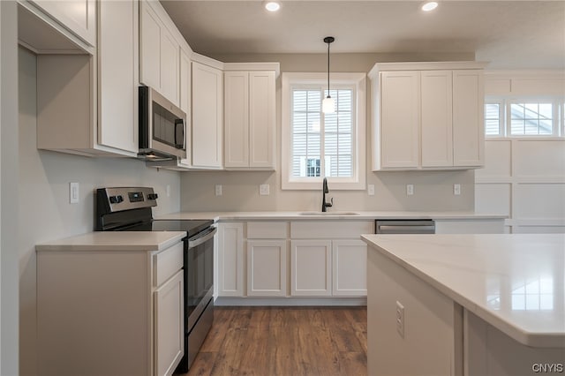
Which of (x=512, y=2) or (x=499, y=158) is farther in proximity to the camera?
(x=499, y=158)

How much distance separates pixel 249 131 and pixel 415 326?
2.59m

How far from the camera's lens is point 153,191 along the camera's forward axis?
2602mm

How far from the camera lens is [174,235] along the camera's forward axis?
5.62ft

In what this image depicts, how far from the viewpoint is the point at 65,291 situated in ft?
4.62

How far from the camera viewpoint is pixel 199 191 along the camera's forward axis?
3.45m

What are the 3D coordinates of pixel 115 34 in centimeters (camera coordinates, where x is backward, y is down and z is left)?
(-159, -83, 90)

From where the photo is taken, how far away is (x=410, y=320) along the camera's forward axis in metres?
0.97

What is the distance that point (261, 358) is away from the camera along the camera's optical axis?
2.06 m

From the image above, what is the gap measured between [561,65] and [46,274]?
216 inches

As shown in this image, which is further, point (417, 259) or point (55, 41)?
point (55, 41)

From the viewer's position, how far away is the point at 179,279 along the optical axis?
5.85 ft

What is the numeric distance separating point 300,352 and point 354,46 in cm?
306

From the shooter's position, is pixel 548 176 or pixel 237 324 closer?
pixel 237 324

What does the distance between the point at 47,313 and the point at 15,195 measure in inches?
45.5

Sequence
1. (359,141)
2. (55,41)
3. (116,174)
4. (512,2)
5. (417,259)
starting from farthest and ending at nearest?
(359,141)
(512,2)
(116,174)
(55,41)
(417,259)

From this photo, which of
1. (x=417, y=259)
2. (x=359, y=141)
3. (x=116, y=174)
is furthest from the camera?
(x=359, y=141)

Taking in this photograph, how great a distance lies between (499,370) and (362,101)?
316cm

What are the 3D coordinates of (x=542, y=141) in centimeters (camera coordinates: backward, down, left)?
(-386, -61, -340)

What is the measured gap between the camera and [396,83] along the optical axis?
123 inches

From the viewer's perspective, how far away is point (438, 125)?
3.12 meters

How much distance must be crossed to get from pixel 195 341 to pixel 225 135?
6.52ft

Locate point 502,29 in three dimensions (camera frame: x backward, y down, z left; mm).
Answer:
(-2926, -1570, -2182)
